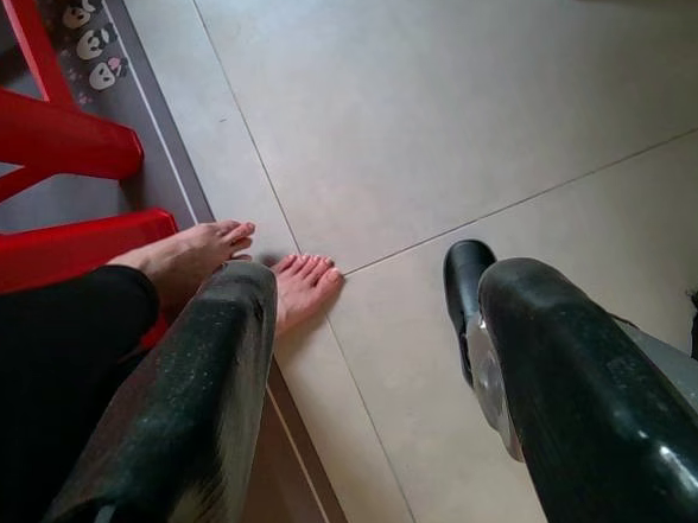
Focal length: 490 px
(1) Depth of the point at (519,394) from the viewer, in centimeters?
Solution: 8.3cm
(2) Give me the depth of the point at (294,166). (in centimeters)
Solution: 67.4cm
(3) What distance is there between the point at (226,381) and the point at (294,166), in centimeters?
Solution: 63.1cm
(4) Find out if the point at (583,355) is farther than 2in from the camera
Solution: yes
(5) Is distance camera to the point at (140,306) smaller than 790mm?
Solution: yes
